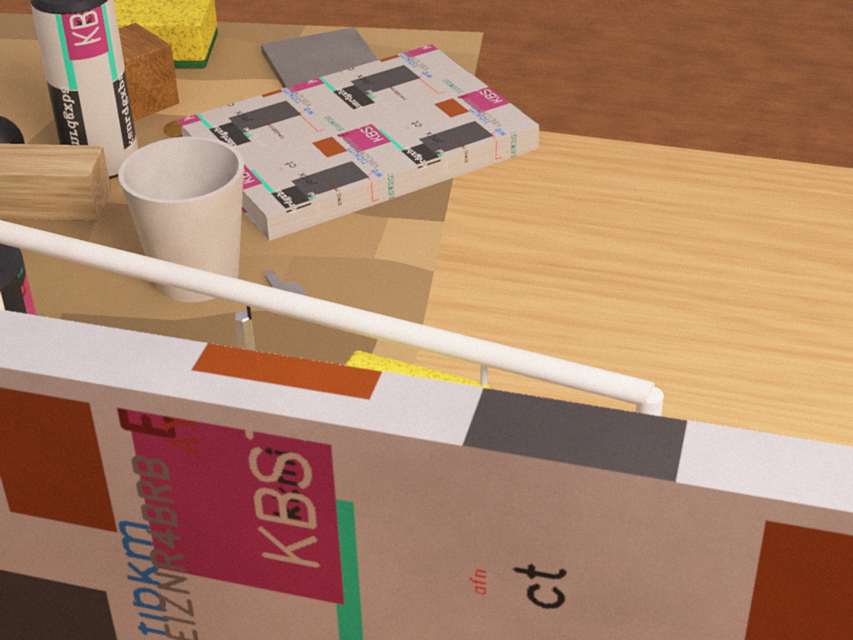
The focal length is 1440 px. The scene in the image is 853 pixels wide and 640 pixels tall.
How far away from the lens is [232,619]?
37.3 centimetres

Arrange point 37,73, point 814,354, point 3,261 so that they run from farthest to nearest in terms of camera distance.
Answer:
point 37,73, point 814,354, point 3,261

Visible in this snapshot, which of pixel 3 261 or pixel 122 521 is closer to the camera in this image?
pixel 122 521

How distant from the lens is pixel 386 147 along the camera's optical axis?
1.002 m

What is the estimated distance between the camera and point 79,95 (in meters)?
0.965

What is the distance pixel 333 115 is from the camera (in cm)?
103.8

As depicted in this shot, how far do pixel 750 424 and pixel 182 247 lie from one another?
348mm

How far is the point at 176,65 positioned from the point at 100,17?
0.645 ft

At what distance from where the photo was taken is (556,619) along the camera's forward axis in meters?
0.340

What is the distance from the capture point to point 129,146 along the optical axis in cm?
100.8

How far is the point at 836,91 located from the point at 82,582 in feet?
7.272

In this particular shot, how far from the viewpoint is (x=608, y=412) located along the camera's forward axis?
321 millimetres

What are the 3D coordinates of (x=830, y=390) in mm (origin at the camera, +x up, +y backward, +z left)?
(-40, -821, -230)

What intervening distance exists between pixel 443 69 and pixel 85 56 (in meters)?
0.276

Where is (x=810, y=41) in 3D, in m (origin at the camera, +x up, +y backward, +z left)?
(0.493, -2.550, -0.680)

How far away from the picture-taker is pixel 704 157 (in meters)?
1.020

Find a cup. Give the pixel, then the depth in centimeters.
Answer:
(189,221), 85.0 centimeters

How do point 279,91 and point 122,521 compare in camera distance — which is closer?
point 122,521
